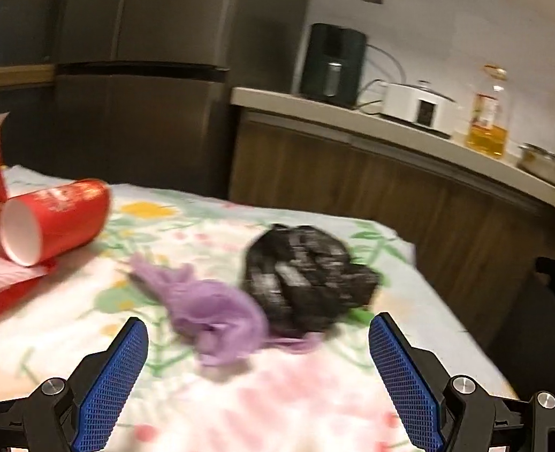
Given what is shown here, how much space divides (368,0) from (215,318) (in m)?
1.422

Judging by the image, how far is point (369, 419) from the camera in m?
0.169

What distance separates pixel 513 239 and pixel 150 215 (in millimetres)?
894

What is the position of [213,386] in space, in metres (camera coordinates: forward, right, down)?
(0.173, -0.037, 0.095)

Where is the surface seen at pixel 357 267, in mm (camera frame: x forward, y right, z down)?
(249, 63, 32)

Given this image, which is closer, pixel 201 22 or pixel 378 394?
pixel 378 394

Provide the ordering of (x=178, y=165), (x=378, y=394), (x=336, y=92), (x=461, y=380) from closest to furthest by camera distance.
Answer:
(x=461, y=380) < (x=378, y=394) < (x=178, y=165) < (x=336, y=92)

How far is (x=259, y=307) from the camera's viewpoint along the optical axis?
21.0 centimetres

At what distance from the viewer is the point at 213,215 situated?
1.339 feet

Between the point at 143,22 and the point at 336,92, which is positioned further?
the point at 336,92

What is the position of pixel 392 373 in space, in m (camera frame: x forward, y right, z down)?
(0.091, 0.037, 0.046)

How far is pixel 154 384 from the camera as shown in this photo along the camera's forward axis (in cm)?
16.4

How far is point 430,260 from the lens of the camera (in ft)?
2.762

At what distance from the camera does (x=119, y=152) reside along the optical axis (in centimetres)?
89.4

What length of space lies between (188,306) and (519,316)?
33.4 cm

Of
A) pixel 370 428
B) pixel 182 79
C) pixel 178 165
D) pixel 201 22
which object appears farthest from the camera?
pixel 178 165

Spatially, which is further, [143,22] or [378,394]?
[143,22]

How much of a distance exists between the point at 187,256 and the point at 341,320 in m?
0.152

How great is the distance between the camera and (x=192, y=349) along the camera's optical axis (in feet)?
0.642

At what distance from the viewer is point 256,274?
0.217m

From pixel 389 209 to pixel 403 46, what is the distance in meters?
0.775

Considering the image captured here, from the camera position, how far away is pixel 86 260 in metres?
0.251

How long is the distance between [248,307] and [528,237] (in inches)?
35.41
